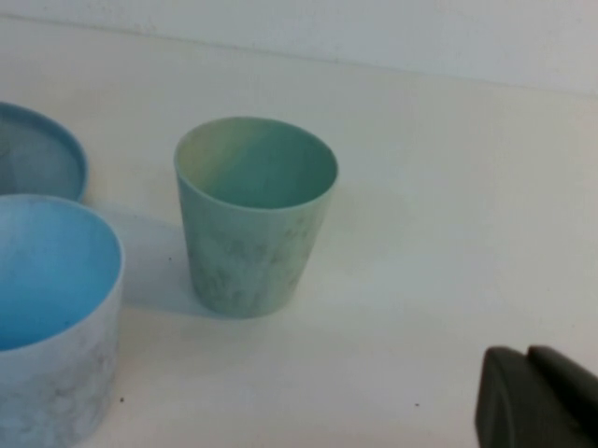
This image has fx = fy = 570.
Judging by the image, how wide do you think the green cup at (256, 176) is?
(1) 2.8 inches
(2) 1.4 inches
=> 1
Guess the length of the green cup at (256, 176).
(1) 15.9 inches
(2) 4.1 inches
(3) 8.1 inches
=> 2
